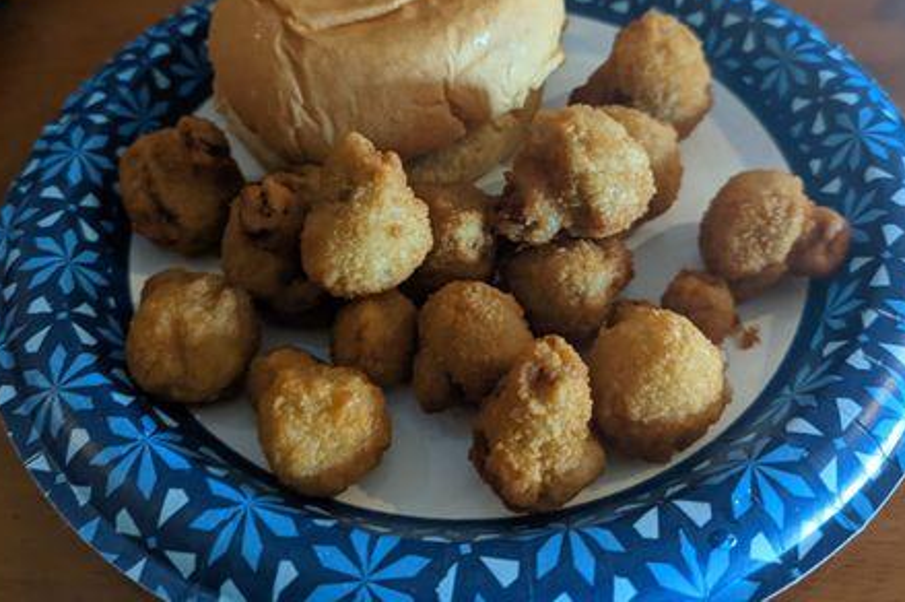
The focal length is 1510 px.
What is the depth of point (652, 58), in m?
0.44
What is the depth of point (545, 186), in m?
0.40
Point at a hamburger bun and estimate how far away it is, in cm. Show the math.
Position in the image: (386, 21)
Opposite edges: (209, 42), (563, 5)
Size in pixels = √((563 − 209)² + (42 − 5)²) = 356 px
Actual size ≈ 10.2 cm
Depth = focal length × actual size / size in pixels = 1510 × 10.2 / 356 = 43.3 cm
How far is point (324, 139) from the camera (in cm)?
42.7
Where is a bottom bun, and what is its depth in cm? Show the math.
Position in the image: (429, 163)
Opposite edges: (227, 126), (520, 143)
Size in pixels = √((520 − 227)² + (143 − 126)²) = 293 px
Actual size ≈ 8.6 cm
Depth = focal length × actual size / size in pixels = 1510 × 8.6 / 293 = 44.3 cm
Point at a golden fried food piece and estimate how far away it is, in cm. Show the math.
Position in the image: (539, 429)
Opposite edges: (526, 510), (553, 337)
Size in pixels = √((553 − 526)² + (510 − 337)²) = 175 px
Actual size ≈ 4.3 cm
Depth = focal length × actual size / size in pixels = 1510 × 4.3 / 175 = 37.1 cm
